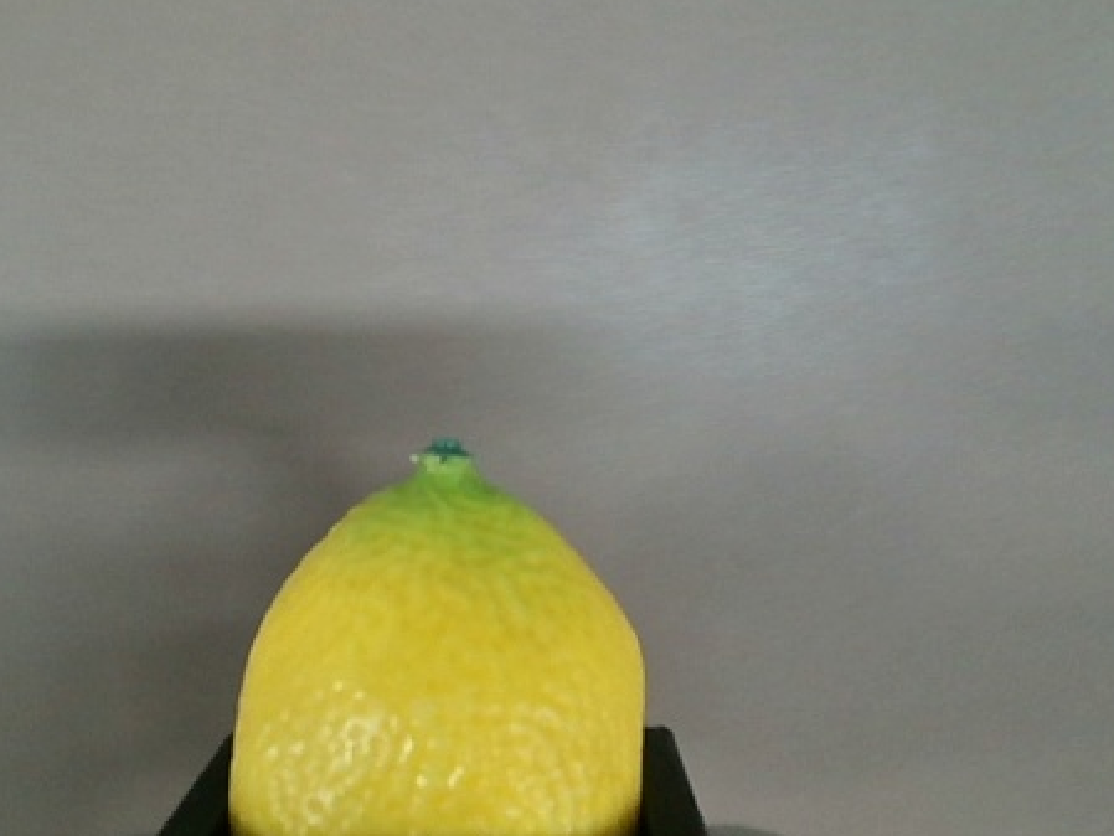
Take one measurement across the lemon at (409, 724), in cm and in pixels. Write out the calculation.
Physical size ≈ 5.4 cm
Endpoints: (236, 724), (641, 724)
Apparent size = 641 − 236 = 405 px
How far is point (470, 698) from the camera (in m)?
0.116
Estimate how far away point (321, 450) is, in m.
0.234
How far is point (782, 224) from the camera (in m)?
0.230
